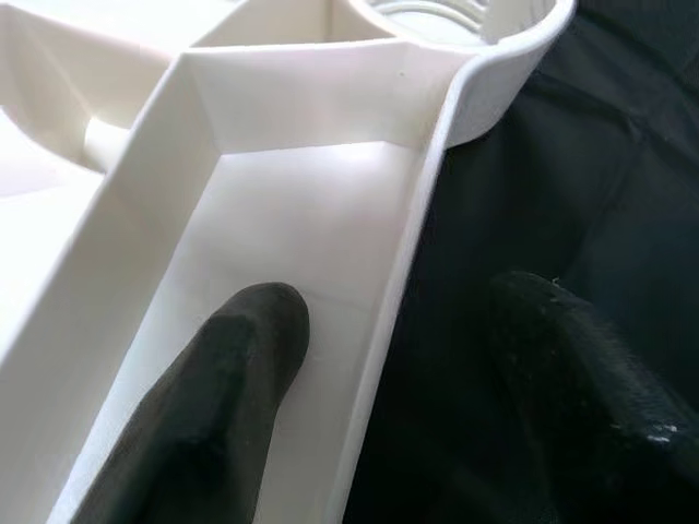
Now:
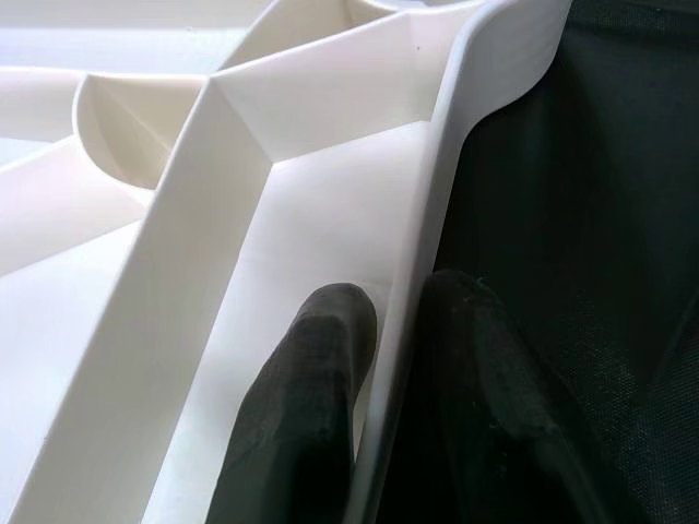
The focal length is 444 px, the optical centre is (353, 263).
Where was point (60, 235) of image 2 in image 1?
out of view
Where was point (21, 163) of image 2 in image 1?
out of view
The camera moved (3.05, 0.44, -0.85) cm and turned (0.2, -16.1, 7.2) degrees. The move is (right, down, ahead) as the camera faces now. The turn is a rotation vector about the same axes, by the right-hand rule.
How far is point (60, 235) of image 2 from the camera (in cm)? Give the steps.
Match in image 1: out of view, so can't triangulate
Estimated depth ≈ 16.2 cm
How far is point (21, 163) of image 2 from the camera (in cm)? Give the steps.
Match in image 1: out of view, so can't triangulate
Estimated depth ≈ 14.5 cm
